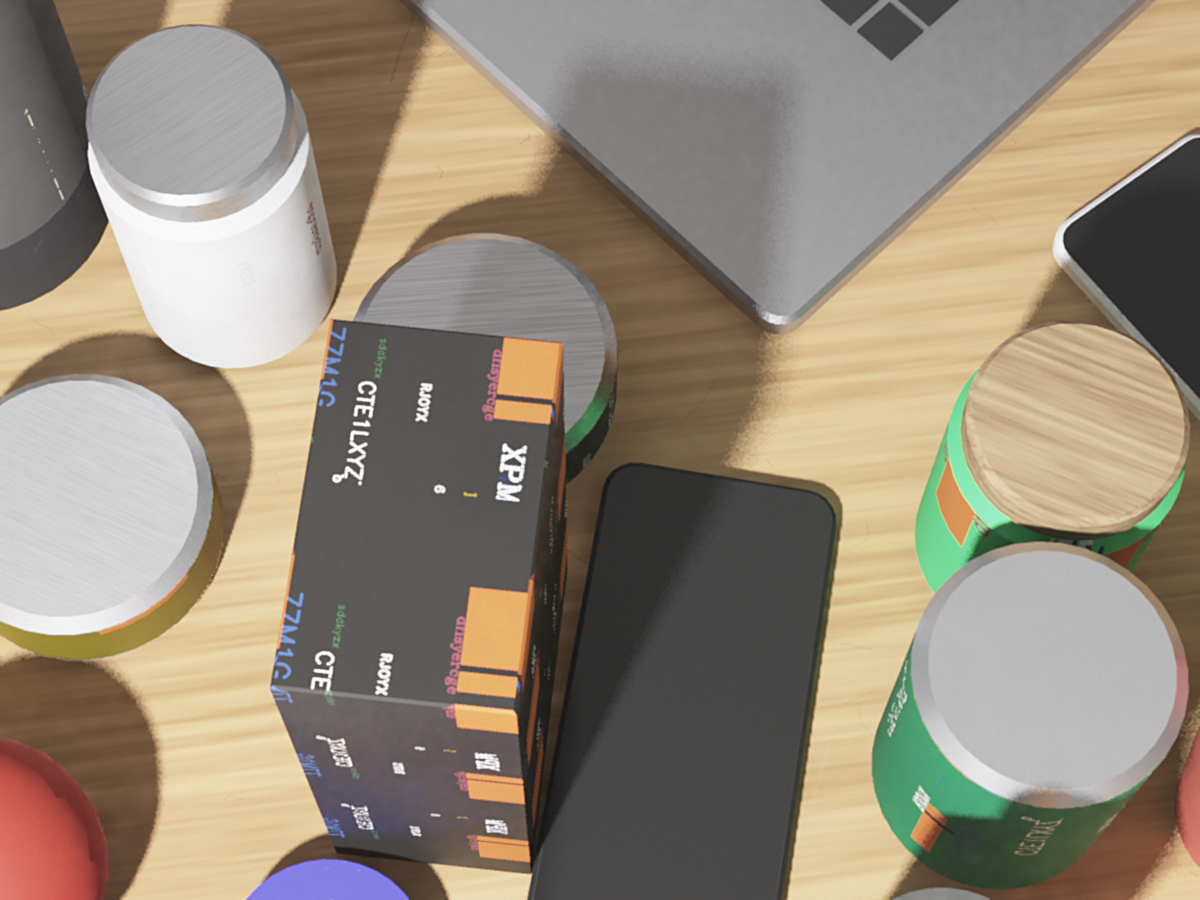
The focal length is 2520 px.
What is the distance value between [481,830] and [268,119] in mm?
212

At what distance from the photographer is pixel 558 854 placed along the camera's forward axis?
0.753 m

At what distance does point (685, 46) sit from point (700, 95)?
19 millimetres

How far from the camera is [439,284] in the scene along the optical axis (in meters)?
0.793

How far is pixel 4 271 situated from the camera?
2.640ft

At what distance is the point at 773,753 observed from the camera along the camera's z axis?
765 mm

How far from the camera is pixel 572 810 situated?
758mm

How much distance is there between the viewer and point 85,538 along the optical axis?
761 mm

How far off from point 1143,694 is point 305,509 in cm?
22.7

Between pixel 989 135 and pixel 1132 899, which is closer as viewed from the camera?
pixel 1132 899

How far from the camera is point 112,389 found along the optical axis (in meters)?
0.779

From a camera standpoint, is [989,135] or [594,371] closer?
[594,371]

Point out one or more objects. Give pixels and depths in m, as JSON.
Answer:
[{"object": "box", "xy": [428, 593], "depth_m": 0.606}]

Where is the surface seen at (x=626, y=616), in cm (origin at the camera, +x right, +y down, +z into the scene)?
(0.8, 5.2, 78.1)

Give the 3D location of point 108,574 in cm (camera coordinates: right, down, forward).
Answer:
(-14.8, 3.7, 75.7)

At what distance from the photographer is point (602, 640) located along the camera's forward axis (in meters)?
0.778

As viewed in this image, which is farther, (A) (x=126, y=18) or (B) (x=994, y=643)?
(A) (x=126, y=18)

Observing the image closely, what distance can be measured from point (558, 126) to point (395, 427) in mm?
245
